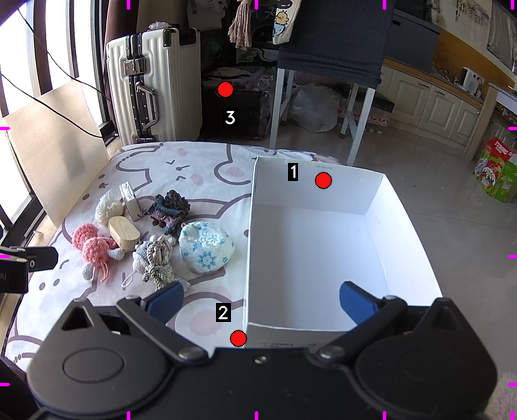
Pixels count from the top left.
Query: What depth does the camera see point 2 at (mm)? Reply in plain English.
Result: Looks like 314 millimeters.
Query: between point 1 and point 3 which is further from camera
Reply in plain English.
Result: Point 3 is the more distant one.
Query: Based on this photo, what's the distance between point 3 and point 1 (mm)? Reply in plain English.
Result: Somewhere around 737 millimeters.
